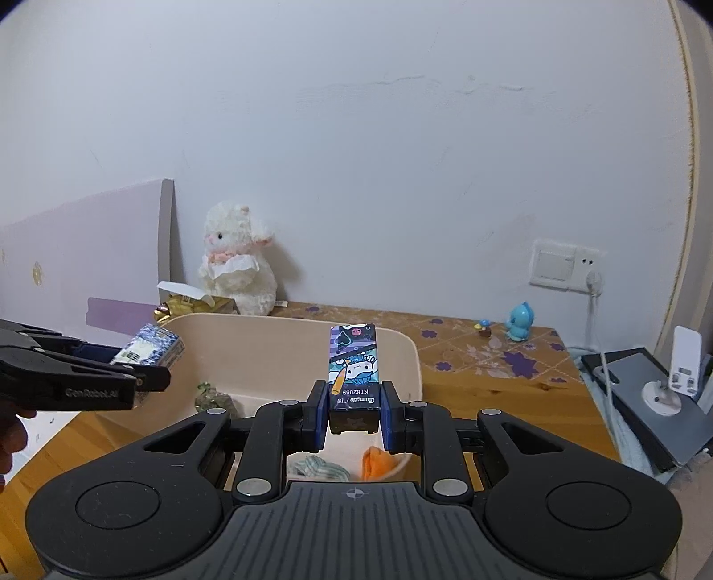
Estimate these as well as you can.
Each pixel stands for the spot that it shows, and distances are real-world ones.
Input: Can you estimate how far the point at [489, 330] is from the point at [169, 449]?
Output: 59.6 cm
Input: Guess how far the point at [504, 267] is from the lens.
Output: 59.3 cm
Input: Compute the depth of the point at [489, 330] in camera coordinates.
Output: 58.7 cm
